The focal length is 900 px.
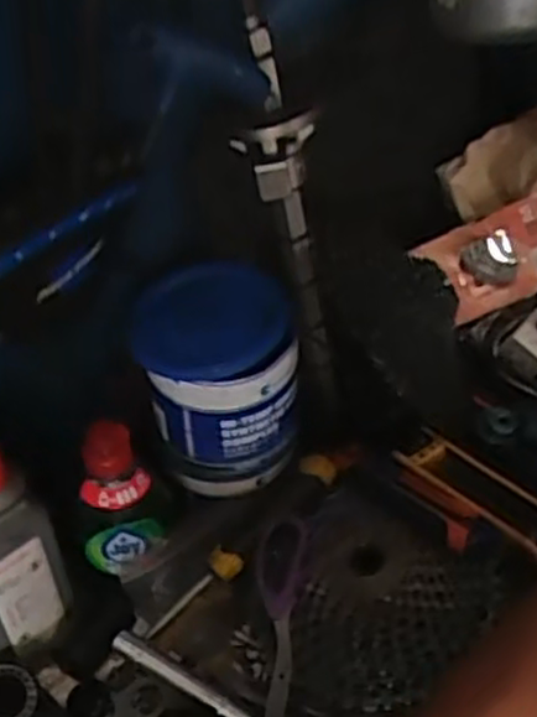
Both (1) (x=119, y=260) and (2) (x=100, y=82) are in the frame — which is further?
(1) (x=119, y=260)

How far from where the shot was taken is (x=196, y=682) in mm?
575

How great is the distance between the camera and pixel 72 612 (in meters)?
0.600

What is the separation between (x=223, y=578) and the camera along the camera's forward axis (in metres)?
0.617

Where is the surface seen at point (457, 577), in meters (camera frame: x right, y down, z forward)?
(0.123, 0.143, 0.581)

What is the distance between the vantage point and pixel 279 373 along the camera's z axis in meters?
0.571

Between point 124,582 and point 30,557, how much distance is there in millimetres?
89

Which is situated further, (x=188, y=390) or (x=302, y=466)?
(x=302, y=466)

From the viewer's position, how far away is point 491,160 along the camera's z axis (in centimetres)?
78.3

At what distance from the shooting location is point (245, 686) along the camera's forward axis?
1.896 feet

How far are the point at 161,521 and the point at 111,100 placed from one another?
26.8 centimetres

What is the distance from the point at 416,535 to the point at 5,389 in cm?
27.8

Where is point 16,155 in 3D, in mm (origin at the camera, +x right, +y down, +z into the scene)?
(-133, -105, 489)

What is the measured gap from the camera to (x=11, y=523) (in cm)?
52.4

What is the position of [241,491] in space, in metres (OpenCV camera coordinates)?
(-0.019, 0.094, 0.634)

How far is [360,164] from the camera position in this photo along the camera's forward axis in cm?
75.7

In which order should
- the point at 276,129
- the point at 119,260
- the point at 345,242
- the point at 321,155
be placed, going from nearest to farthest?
the point at 276,129
the point at 119,260
the point at 321,155
the point at 345,242

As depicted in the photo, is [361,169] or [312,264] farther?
[361,169]

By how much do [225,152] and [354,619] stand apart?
0.300m

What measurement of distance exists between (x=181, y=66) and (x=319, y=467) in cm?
28.2

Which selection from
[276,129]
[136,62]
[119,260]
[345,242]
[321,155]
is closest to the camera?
[136,62]

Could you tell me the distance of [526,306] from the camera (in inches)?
29.96

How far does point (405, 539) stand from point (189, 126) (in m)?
0.286
